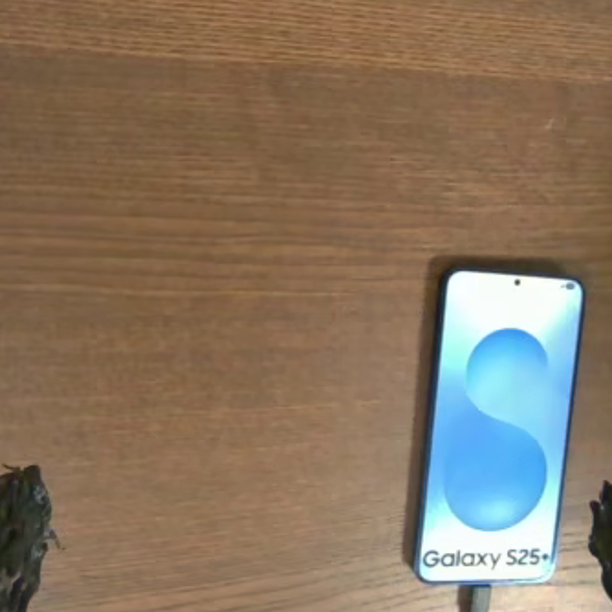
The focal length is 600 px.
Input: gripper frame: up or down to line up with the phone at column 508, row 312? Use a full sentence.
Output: To aim directly at the phone at column 508, row 312, the end effector must shift, in its own frame, down.
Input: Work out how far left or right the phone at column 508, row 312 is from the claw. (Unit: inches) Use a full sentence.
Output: Centering the tool tip on the phone at column 508, row 312 calls for a sideways translation of 3.4 inches to the right.
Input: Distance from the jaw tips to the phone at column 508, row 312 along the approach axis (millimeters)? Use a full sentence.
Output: The fingertips would come level with the phone at column 508, row 312 after a forward move of 189 millimeters.
